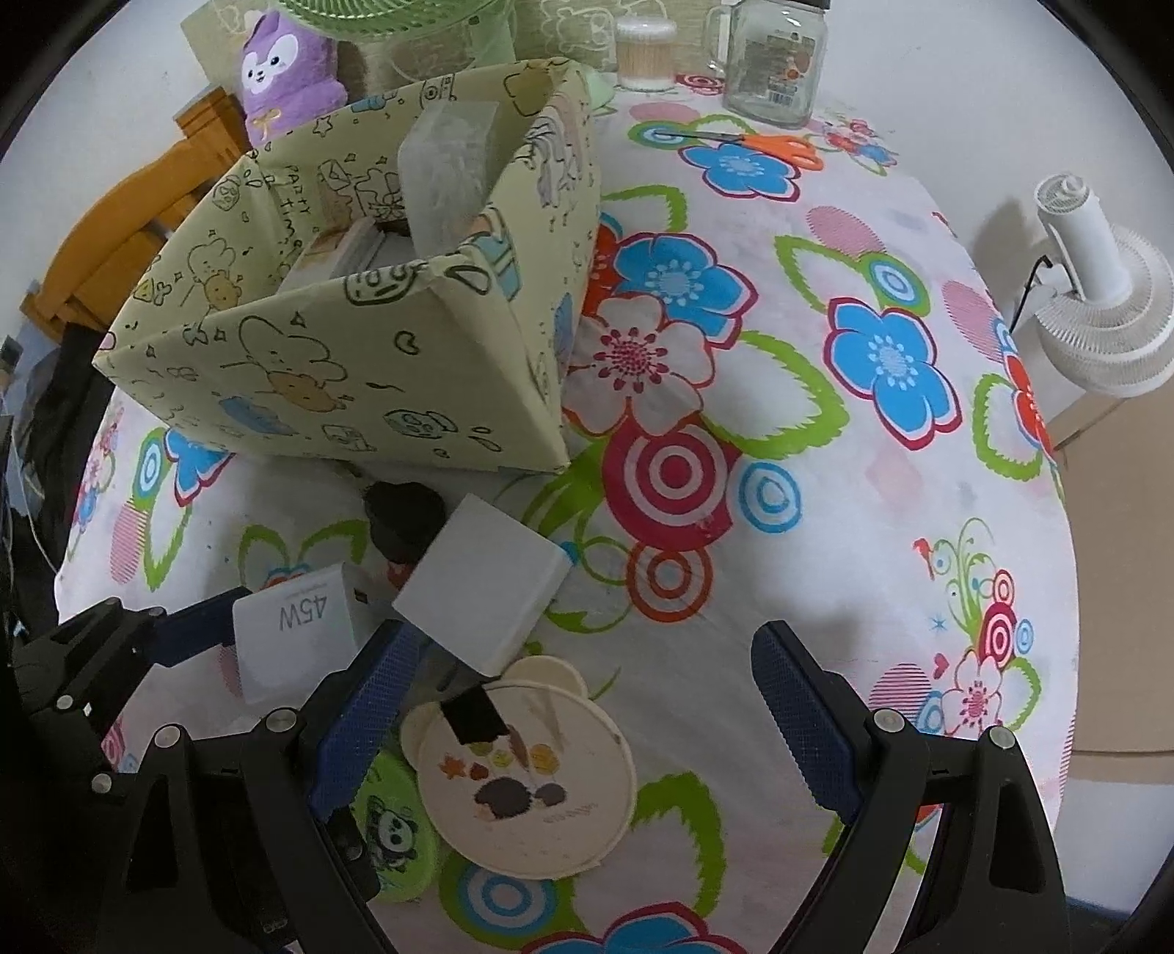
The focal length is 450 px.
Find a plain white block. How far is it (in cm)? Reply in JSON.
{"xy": [486, 577], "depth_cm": 13.3}
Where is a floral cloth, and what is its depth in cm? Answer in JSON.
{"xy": [805, 428], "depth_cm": 16.4}
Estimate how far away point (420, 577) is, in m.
0.134
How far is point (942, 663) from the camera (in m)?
0.128
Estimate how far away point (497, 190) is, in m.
0.080
